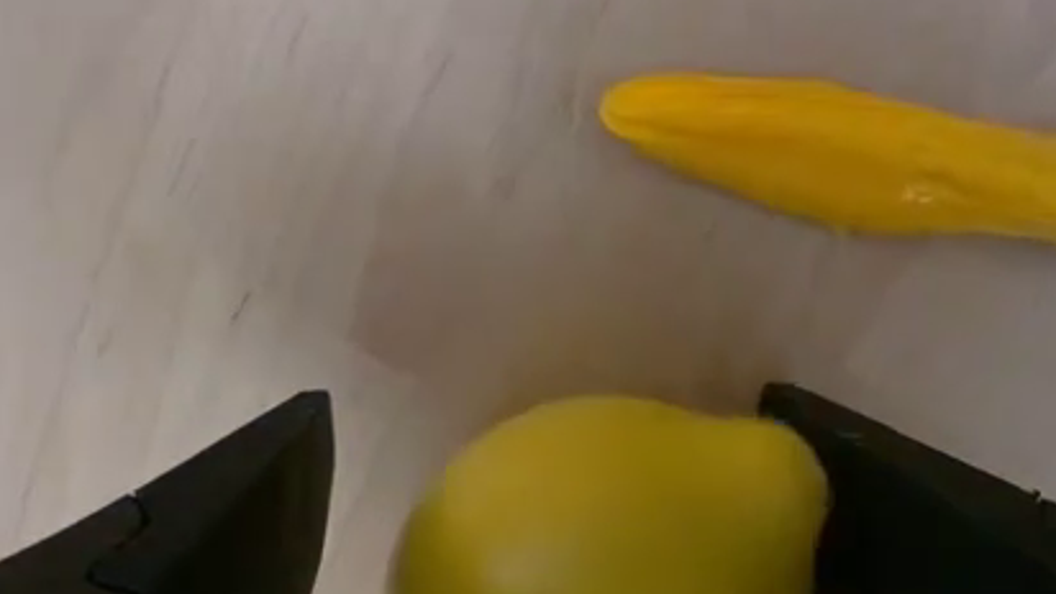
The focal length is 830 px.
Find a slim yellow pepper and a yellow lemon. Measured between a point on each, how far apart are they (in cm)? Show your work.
Slim yellow pepper: at (934, 175), depth ≈ 8.3 cm
Yellow lemon: at (608, 561), depth ≈ 8.0 cm
Offset across the image ≈ 5.0 cm
Depth offset = 8.3 − 8.0 = 0.3 cm
Distance = √(offset across the image² + depth offset²) = √(5.0² + 0.3²) = 5.0 cm
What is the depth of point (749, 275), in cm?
9.7
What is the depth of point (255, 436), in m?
0.09
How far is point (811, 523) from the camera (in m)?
0.08
